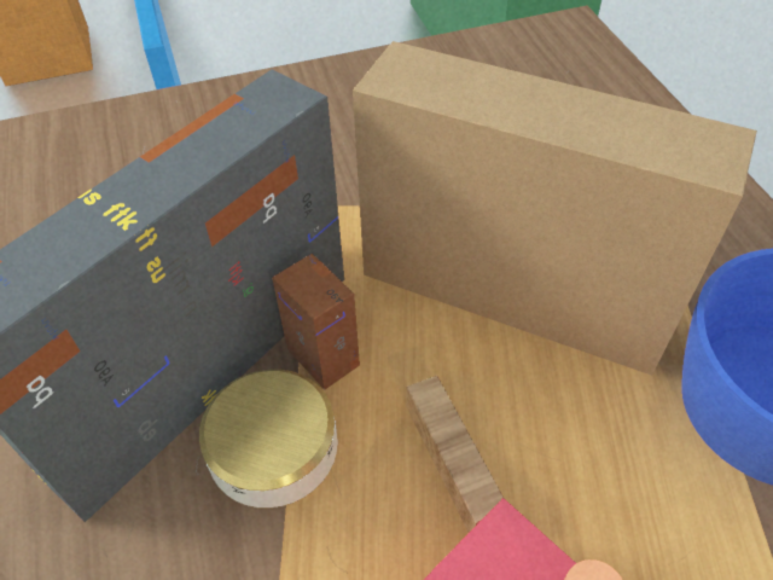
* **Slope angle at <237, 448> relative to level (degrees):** 0°
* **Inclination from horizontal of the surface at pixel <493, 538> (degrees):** 0°
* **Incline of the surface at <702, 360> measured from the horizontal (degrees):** 86°
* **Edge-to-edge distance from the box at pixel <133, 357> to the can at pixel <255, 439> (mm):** 15 mm
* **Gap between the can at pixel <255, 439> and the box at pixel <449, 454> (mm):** 51 mm
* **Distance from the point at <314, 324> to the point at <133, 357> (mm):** 107 mm
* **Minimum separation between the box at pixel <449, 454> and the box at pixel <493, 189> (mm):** 78 mm
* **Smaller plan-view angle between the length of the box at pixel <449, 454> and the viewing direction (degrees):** 22°
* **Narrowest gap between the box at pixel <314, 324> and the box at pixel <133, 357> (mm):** 10 mm
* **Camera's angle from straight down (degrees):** 39°
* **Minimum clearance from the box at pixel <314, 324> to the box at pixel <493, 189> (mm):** 59 mm
